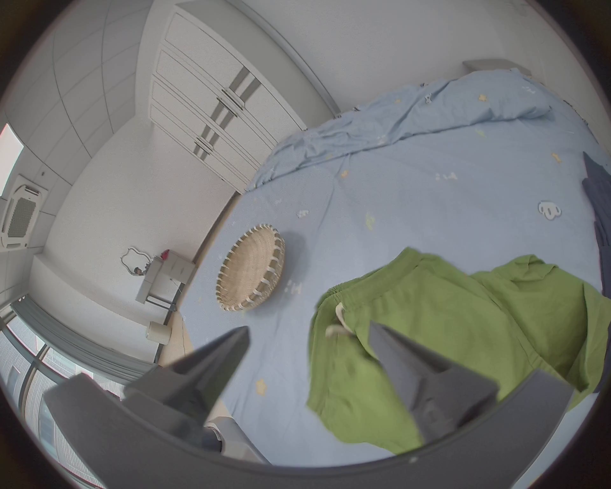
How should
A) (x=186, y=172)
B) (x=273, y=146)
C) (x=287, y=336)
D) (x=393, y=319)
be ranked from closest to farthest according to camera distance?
(x=393, y=319) < (x=287, y=336) < (x=273, y=146) < (x=186, y=172)

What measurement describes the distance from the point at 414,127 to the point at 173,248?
10.883ft

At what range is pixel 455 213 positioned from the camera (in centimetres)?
22.9

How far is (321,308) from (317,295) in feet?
0.25

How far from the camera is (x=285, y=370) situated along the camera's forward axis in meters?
0.28

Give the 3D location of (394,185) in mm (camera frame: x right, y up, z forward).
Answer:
(215, 141, 351)

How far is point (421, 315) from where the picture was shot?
0.17m

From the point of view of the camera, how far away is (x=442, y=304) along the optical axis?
165 millimetres

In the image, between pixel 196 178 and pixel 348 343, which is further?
pixel 196 178

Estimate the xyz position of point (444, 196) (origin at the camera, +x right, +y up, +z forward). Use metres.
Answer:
(0.275, 0.095, 0.257)

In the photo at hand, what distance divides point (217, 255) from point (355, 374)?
867 millimetres

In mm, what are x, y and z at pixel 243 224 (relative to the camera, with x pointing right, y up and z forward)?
(-318, 104, 822)

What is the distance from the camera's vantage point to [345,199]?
1.416 feet

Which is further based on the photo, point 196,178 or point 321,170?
point 196,178

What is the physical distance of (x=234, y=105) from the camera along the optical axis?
3.315 ft

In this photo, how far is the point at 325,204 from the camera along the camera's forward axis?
0.48 m

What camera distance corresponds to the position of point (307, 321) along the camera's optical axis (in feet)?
1.02

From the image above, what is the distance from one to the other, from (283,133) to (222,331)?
137.7 cm

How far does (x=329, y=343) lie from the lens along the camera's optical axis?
220 mm

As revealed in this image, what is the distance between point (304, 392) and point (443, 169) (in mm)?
533

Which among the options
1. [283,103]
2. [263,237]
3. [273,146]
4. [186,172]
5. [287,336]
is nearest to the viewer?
[287,336]

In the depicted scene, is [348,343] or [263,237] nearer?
[348,343]

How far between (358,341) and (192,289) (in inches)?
39.60
